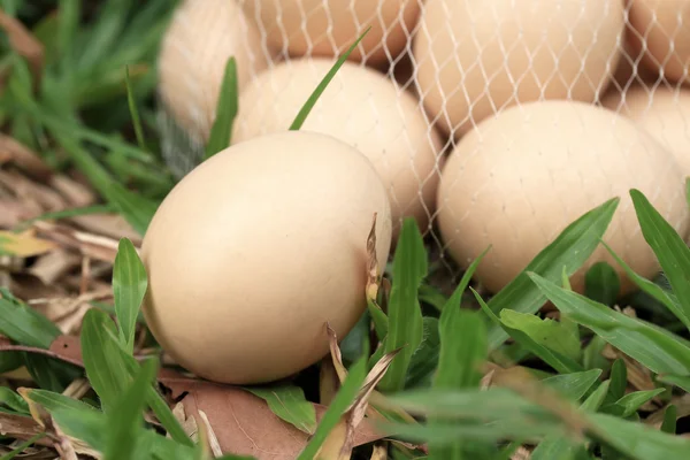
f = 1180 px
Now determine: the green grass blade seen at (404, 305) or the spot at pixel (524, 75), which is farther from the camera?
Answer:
The spot at pixel (524, 75)
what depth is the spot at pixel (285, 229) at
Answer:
222 mm
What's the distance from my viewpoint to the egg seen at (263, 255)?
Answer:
220 mm
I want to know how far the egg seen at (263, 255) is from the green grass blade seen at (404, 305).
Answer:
29 mm
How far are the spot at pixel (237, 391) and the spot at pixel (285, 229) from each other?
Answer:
38 mm
